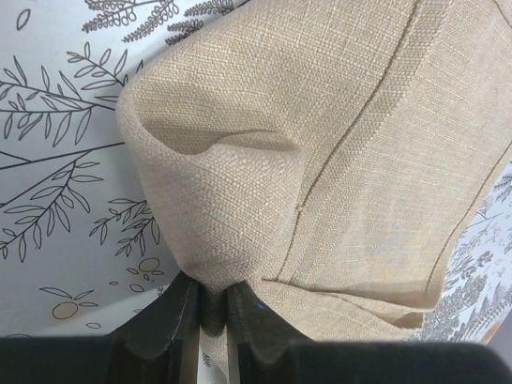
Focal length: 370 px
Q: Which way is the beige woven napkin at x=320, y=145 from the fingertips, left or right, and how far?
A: Right 4.5 centimeters.
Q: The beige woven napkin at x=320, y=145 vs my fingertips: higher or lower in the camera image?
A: Higher.
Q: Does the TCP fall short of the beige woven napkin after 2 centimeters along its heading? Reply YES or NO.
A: YES.
